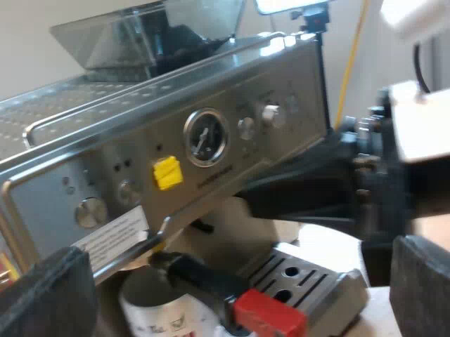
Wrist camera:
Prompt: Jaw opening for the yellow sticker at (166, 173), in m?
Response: The yellow sticker at (166, 173): about 0.022 m.

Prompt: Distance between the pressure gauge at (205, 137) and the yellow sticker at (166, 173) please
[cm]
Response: About 4.5 cm apart.

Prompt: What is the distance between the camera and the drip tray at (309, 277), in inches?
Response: Depth: 19.7 in.

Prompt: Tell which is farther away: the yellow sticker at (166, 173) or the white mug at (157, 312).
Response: The white mug is the more distant one.

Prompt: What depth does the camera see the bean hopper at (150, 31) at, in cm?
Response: Maybe 34.6 cm.

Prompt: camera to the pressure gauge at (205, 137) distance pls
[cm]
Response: Depth: 32.4 cm.

